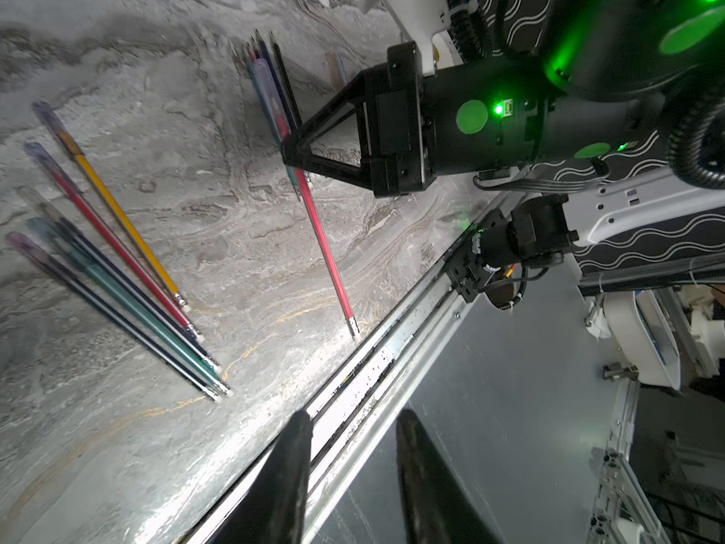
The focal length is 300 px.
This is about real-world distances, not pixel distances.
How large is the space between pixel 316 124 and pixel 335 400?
259mm

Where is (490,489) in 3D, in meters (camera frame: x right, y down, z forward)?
(0.172, 0.274, 0.427)

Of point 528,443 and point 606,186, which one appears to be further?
point 528,443

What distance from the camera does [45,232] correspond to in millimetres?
225

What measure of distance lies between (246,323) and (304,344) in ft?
0.210

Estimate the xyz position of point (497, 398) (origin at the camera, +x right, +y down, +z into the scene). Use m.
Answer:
(0.202, 0.177, 0.470)

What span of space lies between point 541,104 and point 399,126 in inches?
2.67

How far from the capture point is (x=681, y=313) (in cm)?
101.3

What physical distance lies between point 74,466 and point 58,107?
0.867 ft

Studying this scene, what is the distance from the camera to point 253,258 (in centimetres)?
31.0

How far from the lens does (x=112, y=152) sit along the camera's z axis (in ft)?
0.849

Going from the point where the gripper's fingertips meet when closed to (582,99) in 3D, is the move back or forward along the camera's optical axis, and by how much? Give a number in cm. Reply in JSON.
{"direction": "forward", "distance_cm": 3.5}

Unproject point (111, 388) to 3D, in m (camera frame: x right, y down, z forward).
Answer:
(-0.193, 0.083, 0.234)

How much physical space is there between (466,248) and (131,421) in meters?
0.453

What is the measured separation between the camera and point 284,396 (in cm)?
30.4

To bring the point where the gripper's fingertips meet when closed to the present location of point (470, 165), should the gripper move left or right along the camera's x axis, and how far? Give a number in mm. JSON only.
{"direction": "right", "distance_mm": 62}

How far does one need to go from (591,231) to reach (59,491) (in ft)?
1.799

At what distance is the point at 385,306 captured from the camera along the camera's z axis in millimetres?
392

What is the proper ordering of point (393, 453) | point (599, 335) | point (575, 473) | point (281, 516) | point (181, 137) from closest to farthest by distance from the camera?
point (281, 516)
point (181, 137)
point (393, 453)
point (575, 473)
point (599, 335)

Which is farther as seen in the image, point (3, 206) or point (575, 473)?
point (575, 473)

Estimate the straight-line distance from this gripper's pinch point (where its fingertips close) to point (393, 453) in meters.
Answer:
0.297

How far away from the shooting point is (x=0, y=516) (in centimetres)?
19.5

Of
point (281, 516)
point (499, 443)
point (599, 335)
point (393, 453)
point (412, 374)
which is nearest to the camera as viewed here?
point (281, 516)

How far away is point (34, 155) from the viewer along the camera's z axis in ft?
0.747

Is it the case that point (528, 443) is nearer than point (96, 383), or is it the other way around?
point (96, 383)

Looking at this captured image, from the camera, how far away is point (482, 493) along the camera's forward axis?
41.8cm

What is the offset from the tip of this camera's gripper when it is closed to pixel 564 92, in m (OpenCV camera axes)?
(0.094, -0.123, 0.039)
